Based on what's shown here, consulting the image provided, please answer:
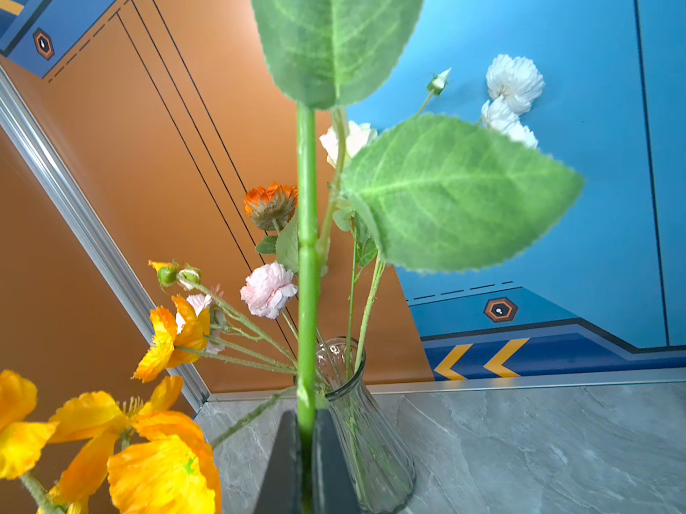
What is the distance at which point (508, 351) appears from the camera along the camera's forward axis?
1.889 ft

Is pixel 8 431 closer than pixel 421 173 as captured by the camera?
No

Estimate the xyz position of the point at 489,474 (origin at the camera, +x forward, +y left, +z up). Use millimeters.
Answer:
(457, -189, -266)

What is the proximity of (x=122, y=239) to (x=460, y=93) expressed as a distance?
72.2cm

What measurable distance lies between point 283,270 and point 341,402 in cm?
17.3

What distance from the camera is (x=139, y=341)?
740 mm

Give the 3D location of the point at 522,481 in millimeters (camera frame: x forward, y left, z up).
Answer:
(439, -219, -261)

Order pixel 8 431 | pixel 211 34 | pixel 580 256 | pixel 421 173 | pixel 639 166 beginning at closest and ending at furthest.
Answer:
pixel 421 173 < pixel 8 431 < pixel 639 166 < pixel 211 34 < pixel 580 256

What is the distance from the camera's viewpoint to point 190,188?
0.577 meters

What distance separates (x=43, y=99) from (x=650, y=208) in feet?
3.280

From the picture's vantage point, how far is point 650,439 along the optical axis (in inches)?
17.15

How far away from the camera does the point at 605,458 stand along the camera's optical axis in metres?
0.433

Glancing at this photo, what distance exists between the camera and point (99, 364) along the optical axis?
2.137ft

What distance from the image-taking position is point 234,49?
0.447m

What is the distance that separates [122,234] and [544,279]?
811 millimetres

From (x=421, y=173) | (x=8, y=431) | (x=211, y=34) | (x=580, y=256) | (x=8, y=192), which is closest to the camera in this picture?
(x=421, y=173)

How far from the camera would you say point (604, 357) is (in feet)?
1.767

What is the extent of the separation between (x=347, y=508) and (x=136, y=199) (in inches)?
28.36

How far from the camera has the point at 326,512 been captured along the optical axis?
62 mm

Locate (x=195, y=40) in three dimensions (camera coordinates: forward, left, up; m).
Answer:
(0.452, 0.225, 0.308)

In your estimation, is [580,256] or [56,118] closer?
[580,256]

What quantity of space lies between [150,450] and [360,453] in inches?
13.65

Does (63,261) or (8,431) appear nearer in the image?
(8,431)
